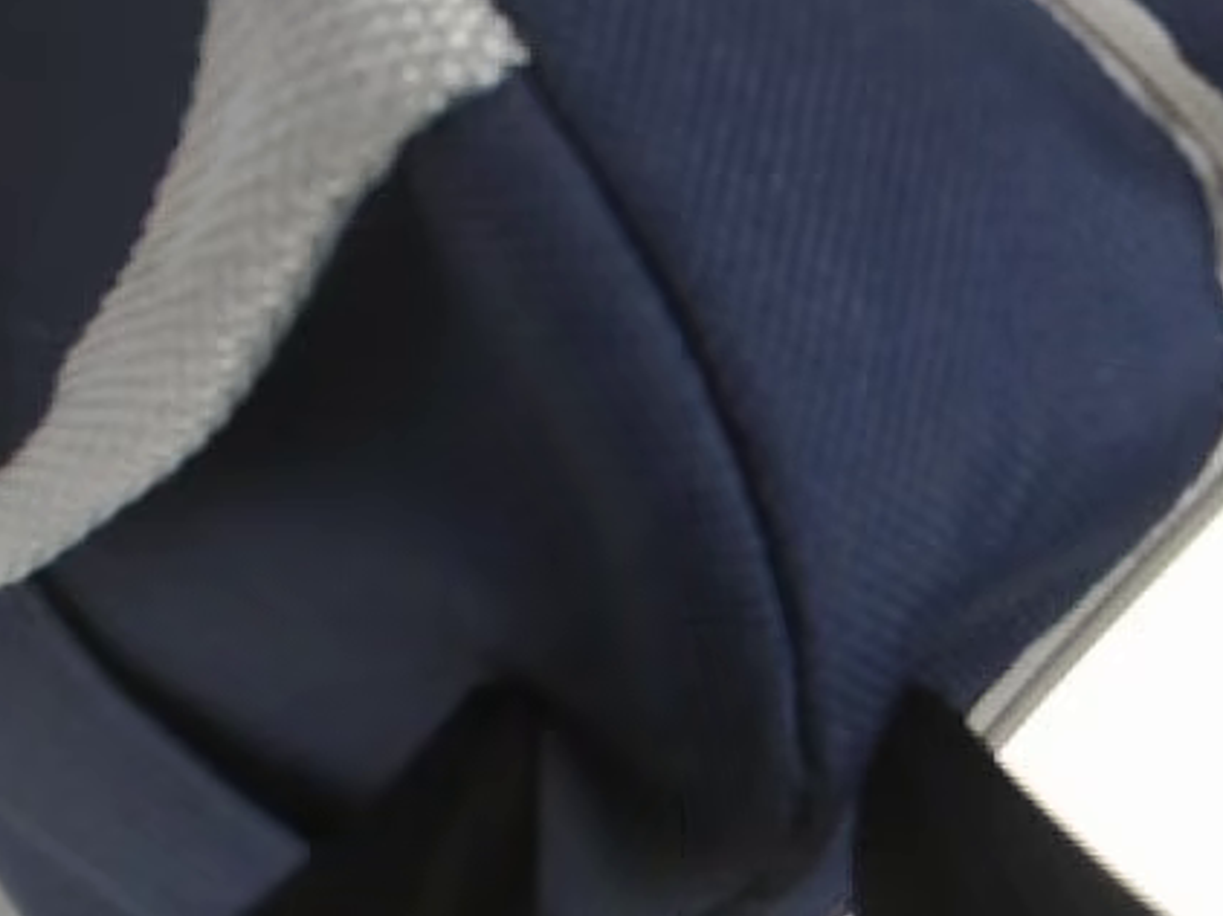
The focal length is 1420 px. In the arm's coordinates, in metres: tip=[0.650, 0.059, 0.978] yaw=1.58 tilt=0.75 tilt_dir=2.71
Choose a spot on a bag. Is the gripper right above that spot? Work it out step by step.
Bag: at (749, 128)
Spot straight below the gripper: (707, 826)
Gap right in the picture ≈ -0.013 m (as if seen from straight overhead; perspective puts the point's pixel right of the landing spot)
Gap up in the picture ≈ 0.045 m
Picture right, in the arm's axes = (cos(yaw), sin(yaw)) = (cos(1.58), sin(1.58)) = (-0.009, 1.000)
Picture up, in the arm's axes = (-sin(yaw), cos(yaw)) = (-1.000, -0.009)
Move = gap right * picture right + gap up * picture up = -0.013 * (-0.009, 1.000) + 0.045 * (-1.000, -0.009) = (-0.045, -0.013) m
Target = tip + move = (0.650, 0.059) + (-0.045, -0.013) = (0.605, 0.046) m
Length of the move = sqrt((-0.045)^2 + (-0.013)^2) = 0.047 m
Lined up (within 0.02 m)? 0.047 >= 0.02, so no
